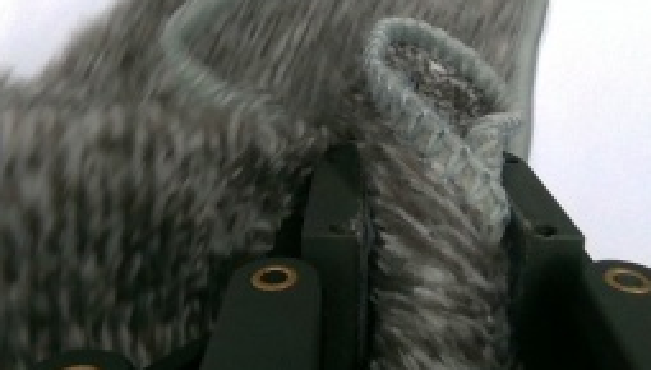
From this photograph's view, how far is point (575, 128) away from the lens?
12.9 cm

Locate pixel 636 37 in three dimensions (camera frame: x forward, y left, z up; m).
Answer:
(0.134, -0.080, 0.038)

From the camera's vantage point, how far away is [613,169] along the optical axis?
128mm

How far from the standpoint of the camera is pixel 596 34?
0.133m

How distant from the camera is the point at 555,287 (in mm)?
71

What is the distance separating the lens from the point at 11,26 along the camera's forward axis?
0.399 feet

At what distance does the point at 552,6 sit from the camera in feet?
0.428

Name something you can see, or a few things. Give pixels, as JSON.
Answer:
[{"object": "grey cloth", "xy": [82, 202]}]

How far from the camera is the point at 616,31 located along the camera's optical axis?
0.438 feet

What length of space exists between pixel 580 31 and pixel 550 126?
27mm

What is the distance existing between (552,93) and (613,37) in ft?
0.078

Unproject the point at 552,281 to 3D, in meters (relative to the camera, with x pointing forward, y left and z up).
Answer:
(0.071, -0.030, -0.013)

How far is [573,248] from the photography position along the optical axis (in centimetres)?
7.0
